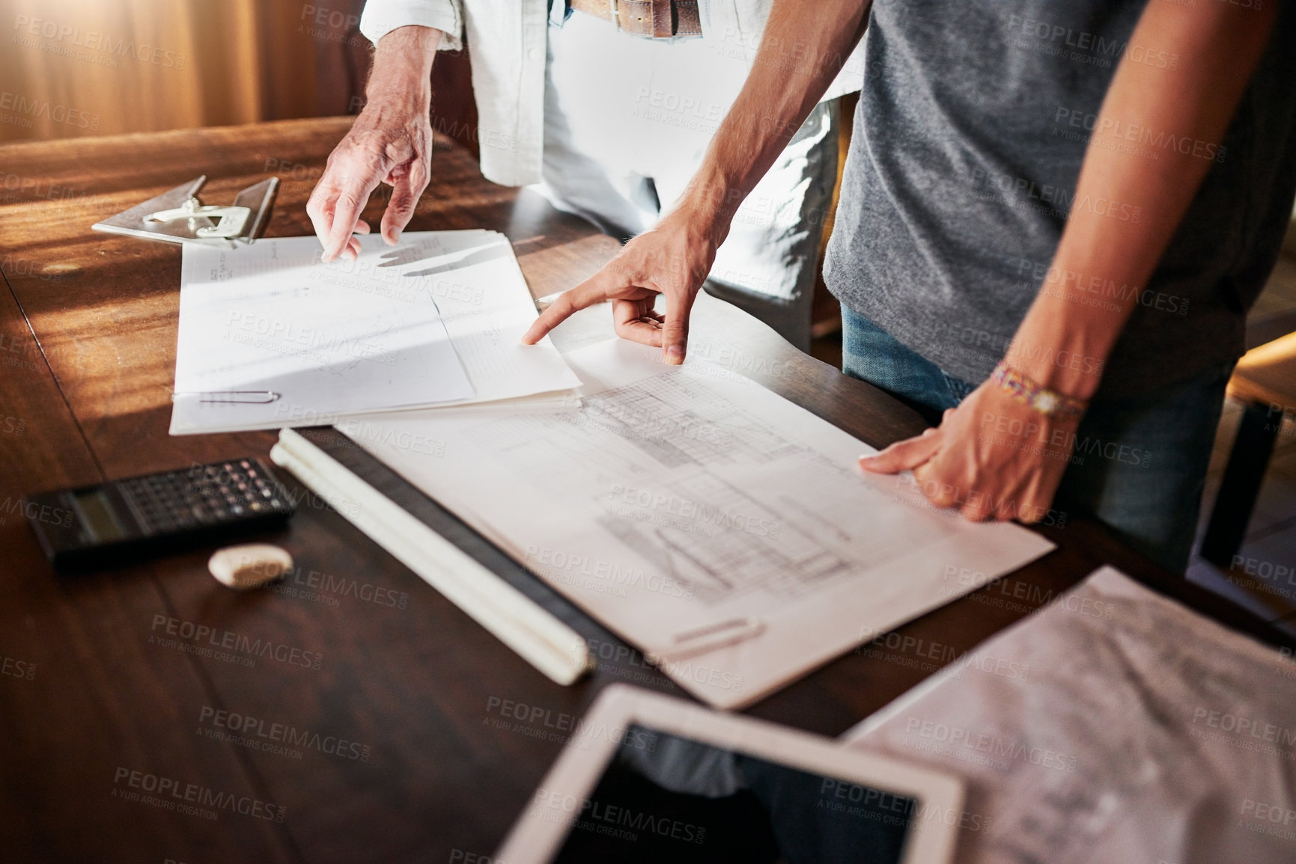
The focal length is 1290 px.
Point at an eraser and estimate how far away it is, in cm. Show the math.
Pixel: (249, 565)
Endpoints: (207, 569), (292, 561)
Apparent size = sqrt((292 - 207)**2 + (569 - 561)**2) = 85 px
Actual size ~ 4.6 cm
Distance = focal length * actual size / apparent size = 1290 * 4.6 / 85 = 69.8 cm
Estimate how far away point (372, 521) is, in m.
0.746
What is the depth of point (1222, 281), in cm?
88.4
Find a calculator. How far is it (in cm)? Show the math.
Pixel: (154, 511)
Endpoints: (33, 529), (287, 490)
Apparent size = sqrt((287 - 33)**2 + (529 - 490)**2) = 257 px
Actual size ~ 14.6 cm
Distance = focal length * actual size / apparent size = 1290 * 14.6 / 257 = 73.3 cm
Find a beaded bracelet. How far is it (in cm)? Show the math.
Pixel: (1035, 394)
Endpoints: (993, 372), (1081, 414)
Apparent size = sqrt((1081 - 993)**2 + (414 - 372)**2) = 98 px
Actual size ~ 6.1 cm
Distance = focal length * actual size / apparent size = 1290 * 6.1 / 98 = 80.3 cm
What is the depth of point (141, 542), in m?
0.711
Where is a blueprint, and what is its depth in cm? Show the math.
Pixel: (698, 516)
Endpoints: (340, 428), (1035, 557)
Apparent size = sqrt((1035 - 340)**2 + (557 - 428)**2) = 707 px
Actual size ~ 42.7 cm
Distance = focal length * actual size / apparent size = 1290 * 42.7 / 707 = 77.9 cm
